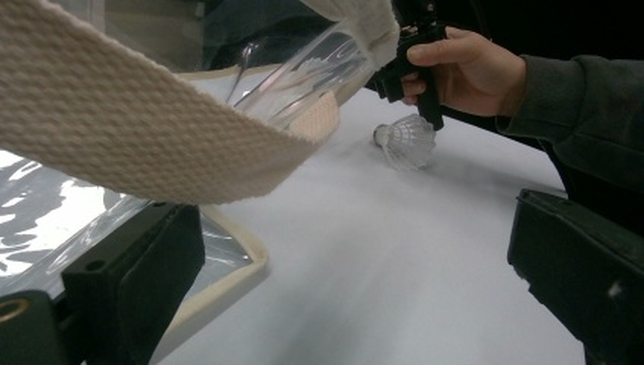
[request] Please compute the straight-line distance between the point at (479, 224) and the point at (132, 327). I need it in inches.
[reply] about 12 in
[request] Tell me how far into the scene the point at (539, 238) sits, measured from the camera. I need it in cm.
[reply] about 8 cm
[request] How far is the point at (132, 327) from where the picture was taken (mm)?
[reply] about 59 mm
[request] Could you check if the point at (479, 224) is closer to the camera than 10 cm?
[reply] no
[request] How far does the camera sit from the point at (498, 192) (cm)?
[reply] about 37 cm
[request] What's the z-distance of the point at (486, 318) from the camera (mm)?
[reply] about 200 mm
